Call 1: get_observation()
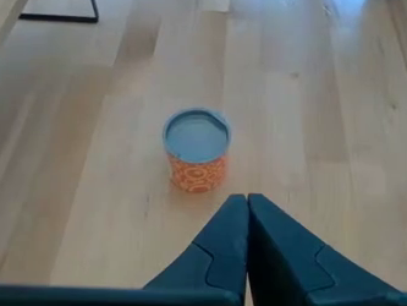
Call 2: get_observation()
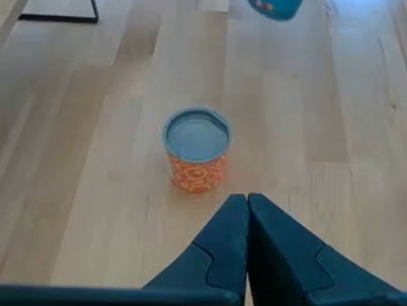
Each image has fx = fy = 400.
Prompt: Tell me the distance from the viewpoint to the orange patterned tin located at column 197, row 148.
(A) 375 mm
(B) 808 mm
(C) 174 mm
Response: (A)

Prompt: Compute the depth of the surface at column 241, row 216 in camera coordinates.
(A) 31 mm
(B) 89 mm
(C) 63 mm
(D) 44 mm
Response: (B)

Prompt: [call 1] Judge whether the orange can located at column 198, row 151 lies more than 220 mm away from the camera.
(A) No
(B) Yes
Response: (B)

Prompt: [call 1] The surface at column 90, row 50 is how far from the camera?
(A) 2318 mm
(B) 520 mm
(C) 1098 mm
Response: (B)

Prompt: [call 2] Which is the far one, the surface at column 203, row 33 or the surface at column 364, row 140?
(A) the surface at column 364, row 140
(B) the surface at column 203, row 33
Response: (B)

